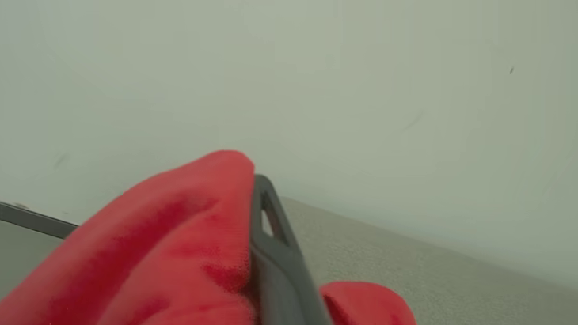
**I'm checking: the spot at [412, 104] further than 1000 mm from the camera? Answer yes or no.**
No

**I'm checking: the spot at [282, 7] further than 300 mm from the camera? Answer yes or no.**
Yes

**I'm checking: the spot at [202, 73] further than 900 mm from the camera? Answer yes or no.**
No

**I'm checking: the spot at [382, 109] further than 300 mm from the camera? Answer yes or no.**
Yes

**I'm checking: the spot at [522, 32] further than 1000 mm from the camera? Answer yes or no.**
No

